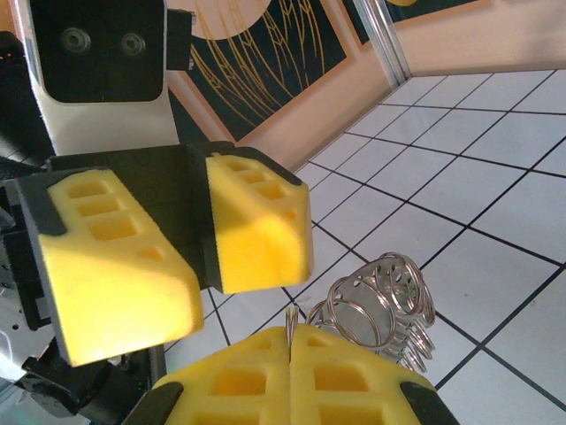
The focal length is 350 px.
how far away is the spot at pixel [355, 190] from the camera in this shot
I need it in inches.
21.9
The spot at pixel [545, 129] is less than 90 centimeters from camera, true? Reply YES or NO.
YES
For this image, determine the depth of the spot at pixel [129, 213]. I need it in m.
0.092
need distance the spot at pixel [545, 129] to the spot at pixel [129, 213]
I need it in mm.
503
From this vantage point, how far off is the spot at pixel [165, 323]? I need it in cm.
7.7
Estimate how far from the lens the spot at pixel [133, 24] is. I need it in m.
0.125
